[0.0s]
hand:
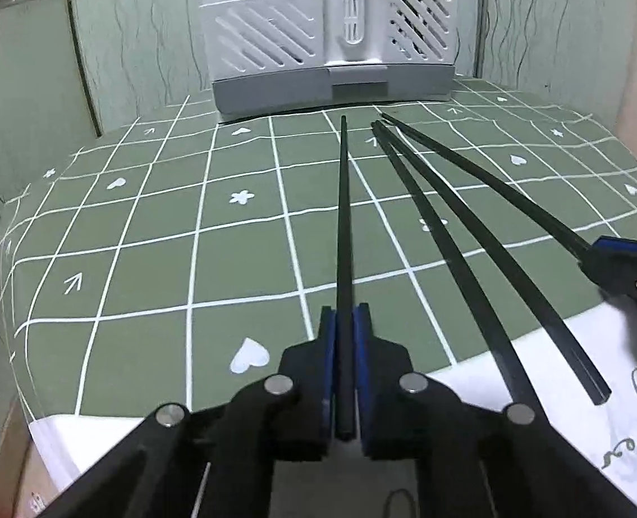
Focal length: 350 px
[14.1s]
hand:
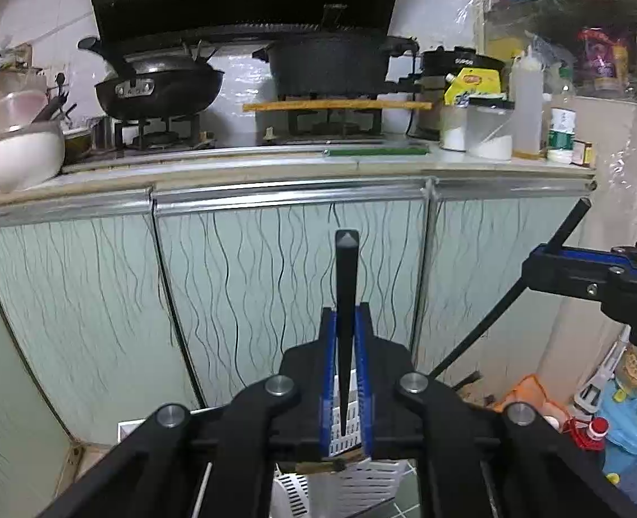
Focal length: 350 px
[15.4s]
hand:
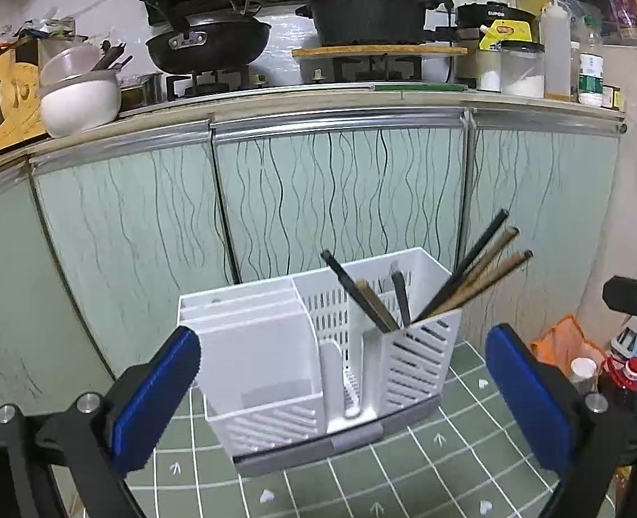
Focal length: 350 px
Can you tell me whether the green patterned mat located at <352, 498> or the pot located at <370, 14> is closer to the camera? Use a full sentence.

Comparing the green patterned mat located at <352, 498> and the pot located at <370, 14>, the smaller distance from the camera belongs to the green patterned mat.

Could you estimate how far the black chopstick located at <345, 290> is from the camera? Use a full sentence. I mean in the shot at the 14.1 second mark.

From where the picture was taken, the black chopstick located at <345, 290> is about 10.6 cm away.

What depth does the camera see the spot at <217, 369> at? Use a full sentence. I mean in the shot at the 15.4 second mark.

Looking through the camera, the spot at <217, 369> is about 26.7 cm away.

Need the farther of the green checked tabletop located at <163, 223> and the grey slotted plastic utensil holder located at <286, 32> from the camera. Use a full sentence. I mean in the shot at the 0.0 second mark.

Between the green checked tabletop located at <163, 223> and the grey slotted plastic utensil holder located at <286, 32>, the one lying at greater depth is the grey slotted plastic utensil holder.

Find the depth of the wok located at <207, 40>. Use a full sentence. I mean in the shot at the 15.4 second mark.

The camera sees the wok located at <207, 40> at a depth of 60.9 cm.

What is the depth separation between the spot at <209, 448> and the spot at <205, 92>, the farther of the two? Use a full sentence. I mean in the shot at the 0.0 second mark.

Subtracting the depth of the spot at <209, 448> from that of the spot at <205, 92> gives 31.0 cm.

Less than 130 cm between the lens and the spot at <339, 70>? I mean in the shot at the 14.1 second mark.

Yes

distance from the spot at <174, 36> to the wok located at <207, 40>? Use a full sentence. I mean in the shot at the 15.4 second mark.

The straight-line distance between the spot at <174, 36> and the wok located at <207, 40> is 7.5 cm.

